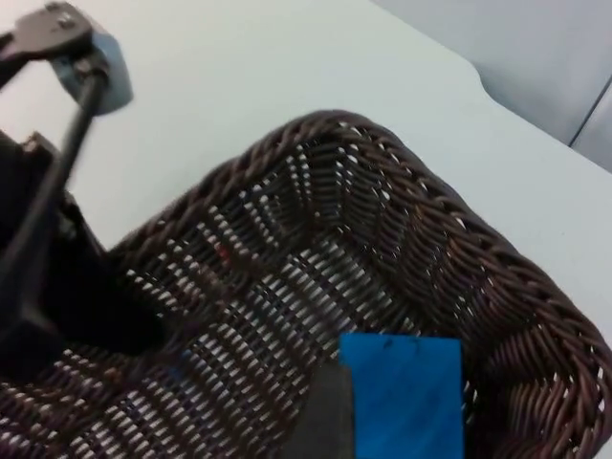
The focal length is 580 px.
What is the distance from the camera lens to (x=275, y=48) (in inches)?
25.64

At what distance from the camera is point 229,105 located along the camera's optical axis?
0.608 meters

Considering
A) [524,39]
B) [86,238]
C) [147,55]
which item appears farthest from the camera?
[147,55]

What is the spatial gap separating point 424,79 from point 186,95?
25.4cm

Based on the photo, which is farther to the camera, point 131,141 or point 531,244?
point 131,141

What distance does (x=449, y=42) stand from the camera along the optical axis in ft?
2.129

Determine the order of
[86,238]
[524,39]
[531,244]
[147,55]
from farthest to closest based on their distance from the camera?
[147,55] > [524,39] > [531,244] > [86,238]

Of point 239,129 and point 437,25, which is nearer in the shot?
point 239,129

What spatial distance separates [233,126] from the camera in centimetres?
59.5

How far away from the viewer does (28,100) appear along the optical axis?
1.977 feet

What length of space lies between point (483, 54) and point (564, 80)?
0.300 feet

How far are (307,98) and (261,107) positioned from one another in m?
0.050

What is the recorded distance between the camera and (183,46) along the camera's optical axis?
2.130 ft

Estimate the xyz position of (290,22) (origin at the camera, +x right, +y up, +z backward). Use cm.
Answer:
(-1.7, 25.7, -67.3)

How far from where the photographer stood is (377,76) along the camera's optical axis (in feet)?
2.081

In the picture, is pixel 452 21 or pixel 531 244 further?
pixel 452 21

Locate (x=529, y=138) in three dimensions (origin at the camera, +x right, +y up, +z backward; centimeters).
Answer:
(22.7, 10.9, -59.4)

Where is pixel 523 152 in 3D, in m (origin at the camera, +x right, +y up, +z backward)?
(0.218, 0.093, -0.585)

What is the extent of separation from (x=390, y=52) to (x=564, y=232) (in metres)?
0.274

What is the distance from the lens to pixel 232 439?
1.275 feet

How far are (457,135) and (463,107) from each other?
0.039m

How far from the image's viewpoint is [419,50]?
0.654 meters

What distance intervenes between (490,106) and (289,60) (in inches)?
8.68
